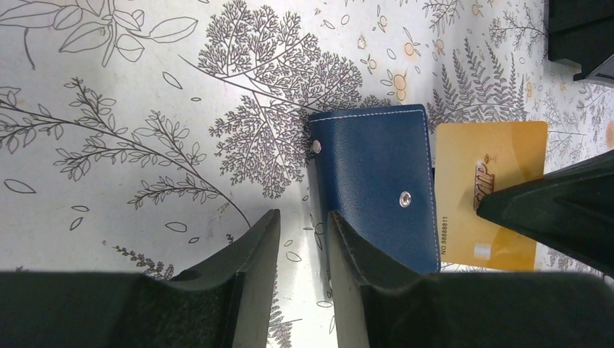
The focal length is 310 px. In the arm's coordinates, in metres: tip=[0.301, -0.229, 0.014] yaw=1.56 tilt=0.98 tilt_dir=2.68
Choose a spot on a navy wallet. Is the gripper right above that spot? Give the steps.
Navy wallet: pixel (369, 146)
Spot straight below the gripper: (293, 213)
Offset right in the picture ≈ 0.034 m
Offset up in the picture ≈ 0.034 m
Picture right, in the arm's axes = (cos(yaw), sin(yaw)) = (cos(1.56), sin(1.56)) = (0.011, 1.000)
Picture up, in the arm's axes = (-sin(yaw), cos(yaw)) = (-1.000, 0.011)
Move = offset right * picture right + offset up * picture up = 0.034 * (0.011, 1.000) + 0.034 * (-1.000, 0.011) = (-0.034, 0.034) m
New position = tip + move = (0.301, -0.229) + (-0.034, 0.034) = (0.267, -0.195) m
Distance to move = sqrt((-0.034)^2 + 0.034^2) = 0.048 m
Lined up (within 0.02 m)? 0.048 >= 0.02, so no
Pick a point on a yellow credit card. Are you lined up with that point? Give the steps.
Yellow credit card: pixel (489, 154)
Spot straight below the gripper: (293, 213)
Offset right in the picture ≈ 0.097 m
Offset up in the picture ≈ 0.031 m
Picture right, in the arm's axes = (cos(yaw), sin(yaw)) = (cos(1.56), sin(1.56)) = (0.011, 1.000)
Picture up, in the arm's axes = (-sin(yaw), cos(yaw)) = (-1.000, 0.011)
Move = offset right * picture right + offset up * picture up = 0.097 * (0.011, 1.000) + 0.031 * (-1.000, 0.011) = (-0.030, 0.097) m
New position = tip + move = (0.301, -0.229) + (-0.030, 0.097) = (0.271, -0.132) m
Distance to move = sqrt((-0.030)^2 + 0.097^2) = 0.102 m
Lined up (within 0.02 m)? 0.102 >= 0.02, so no
